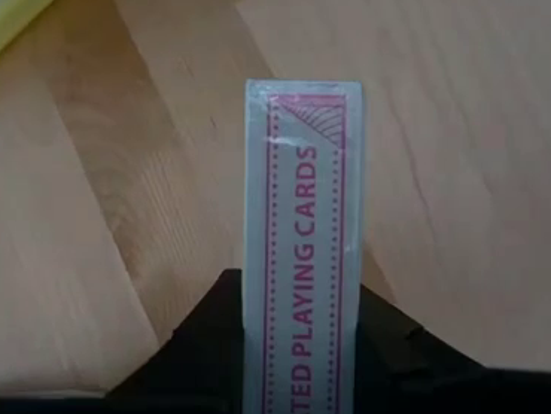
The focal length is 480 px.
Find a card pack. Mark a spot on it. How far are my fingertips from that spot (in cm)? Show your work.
Where the fingertips would meet: at (267, 291), depth ≈ 11.0 cm
Card pack: at (301, 277), depth ≈ 7.6 cm
Forward = object depth − fingertip depth = 7.6 − 11.0 = -3.4 cm
Right of the fingertips ≈ 0.2 cm
Down from the fingertips ≈ -0.8 cm
Total distance = √(forward² + right² + down²) = √((-3.4)² + 0.2² + (-0.8)²) = 3.5 cm
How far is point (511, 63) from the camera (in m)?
0.168
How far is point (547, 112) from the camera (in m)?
0.163
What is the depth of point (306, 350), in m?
0.076
